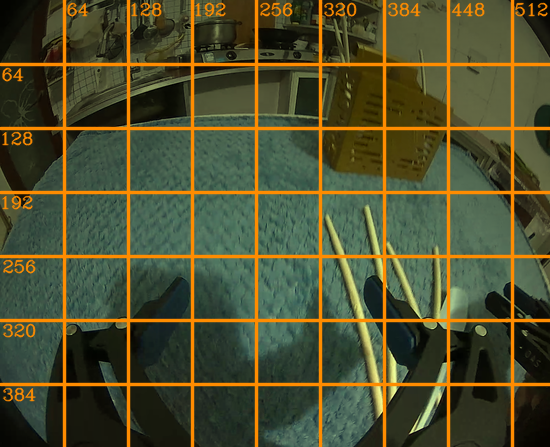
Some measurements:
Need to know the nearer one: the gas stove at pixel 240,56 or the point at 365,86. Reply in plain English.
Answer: the point at 365,86
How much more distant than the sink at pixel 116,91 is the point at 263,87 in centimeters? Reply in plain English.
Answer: About 36.6 cm.
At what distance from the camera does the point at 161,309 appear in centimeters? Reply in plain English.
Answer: Close to 7.6 cm.
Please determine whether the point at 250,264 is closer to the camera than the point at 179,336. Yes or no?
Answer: no
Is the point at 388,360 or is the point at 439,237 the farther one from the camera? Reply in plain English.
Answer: The point at 439,237, by depth.
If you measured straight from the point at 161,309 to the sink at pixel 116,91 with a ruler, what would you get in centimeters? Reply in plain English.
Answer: I'd say 108.5 cm.
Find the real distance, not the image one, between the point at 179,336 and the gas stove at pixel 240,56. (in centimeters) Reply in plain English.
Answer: Roughly 111.4 cm.
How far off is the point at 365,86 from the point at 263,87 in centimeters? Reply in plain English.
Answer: It comes to 103.3 cm.
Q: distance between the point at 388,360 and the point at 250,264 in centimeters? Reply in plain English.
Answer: Best guess: 12.8 cm.
